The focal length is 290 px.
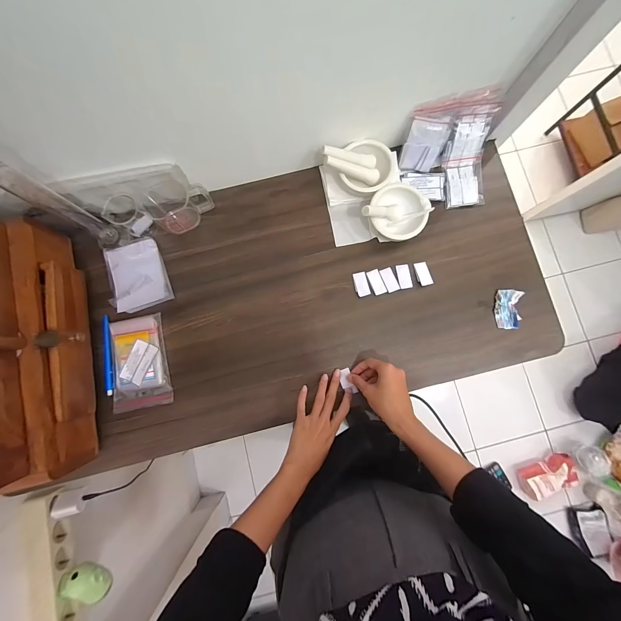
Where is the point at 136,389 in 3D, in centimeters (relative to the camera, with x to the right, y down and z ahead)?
(-29.9, 13.6, 50.3)

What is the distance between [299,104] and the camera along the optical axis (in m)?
0.503

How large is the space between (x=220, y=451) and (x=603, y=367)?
5.433 ft

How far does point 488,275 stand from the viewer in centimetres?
53.1

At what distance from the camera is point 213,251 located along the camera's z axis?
1.801ft

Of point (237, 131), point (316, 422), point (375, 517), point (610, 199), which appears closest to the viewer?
point (375, 517)

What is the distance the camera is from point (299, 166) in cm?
55.4

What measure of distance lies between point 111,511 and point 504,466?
1.387 meters

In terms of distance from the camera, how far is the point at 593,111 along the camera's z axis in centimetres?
118.0

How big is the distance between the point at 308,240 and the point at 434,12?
1.198ft

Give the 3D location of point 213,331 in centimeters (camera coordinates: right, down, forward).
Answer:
(-17.5, 3.8, 52.7)

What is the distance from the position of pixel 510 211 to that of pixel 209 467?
51.84 inches

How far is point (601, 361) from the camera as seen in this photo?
1248 mm

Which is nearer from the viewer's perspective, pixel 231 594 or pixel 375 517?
pixel 231 594

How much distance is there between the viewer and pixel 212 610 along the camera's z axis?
12.16 inches

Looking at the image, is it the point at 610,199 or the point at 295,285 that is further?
the point at 610,199

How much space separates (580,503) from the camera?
1185 millimetres

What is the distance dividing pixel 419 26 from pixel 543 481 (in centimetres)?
146.7

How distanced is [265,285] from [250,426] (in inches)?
9.85

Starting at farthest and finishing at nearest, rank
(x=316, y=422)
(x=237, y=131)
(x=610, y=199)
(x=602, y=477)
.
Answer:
(x=610, y=199) > (x=602, y=477) > (x=237, y=131) > (x=316, y=422)

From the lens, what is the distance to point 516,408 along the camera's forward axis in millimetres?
1294

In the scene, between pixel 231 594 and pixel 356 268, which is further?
pixel 356 268

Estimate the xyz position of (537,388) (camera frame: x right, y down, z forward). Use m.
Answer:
(0.975, 0.336, 1.250)
